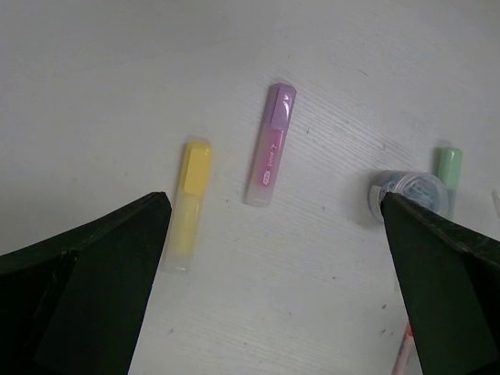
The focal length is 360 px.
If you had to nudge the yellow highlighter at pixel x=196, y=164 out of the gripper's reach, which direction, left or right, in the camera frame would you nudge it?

left

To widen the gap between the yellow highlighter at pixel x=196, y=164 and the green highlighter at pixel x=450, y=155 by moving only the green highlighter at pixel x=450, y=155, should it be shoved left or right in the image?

right

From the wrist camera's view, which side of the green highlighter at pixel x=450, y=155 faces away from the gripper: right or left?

right

